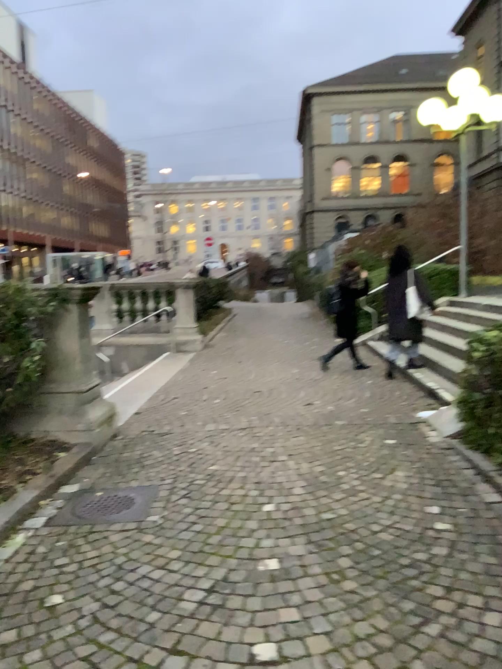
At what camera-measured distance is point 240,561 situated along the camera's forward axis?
9.12 feet

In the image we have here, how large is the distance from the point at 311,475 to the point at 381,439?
1030mm

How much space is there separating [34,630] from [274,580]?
3.50 feet

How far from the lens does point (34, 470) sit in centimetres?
420

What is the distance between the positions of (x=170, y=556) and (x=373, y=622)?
1.13 meters

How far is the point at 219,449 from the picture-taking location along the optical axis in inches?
178

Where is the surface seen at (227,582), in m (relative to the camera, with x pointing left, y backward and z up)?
(0.11, -2.59, -1.21)

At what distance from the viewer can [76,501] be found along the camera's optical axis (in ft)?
11.9

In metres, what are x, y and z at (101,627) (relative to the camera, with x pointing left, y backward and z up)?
(0.62, -2.28, -1.25)

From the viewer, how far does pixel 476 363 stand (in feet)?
14.8

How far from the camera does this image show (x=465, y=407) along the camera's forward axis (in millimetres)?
4375

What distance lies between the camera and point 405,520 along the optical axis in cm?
313

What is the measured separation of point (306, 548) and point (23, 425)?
9.73 feet

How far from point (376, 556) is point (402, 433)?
7.15 ft

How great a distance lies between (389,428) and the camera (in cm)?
498

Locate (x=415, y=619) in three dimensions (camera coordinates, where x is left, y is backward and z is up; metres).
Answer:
(-0.68, -2.23, -1.19)

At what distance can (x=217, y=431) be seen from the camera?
196 inches
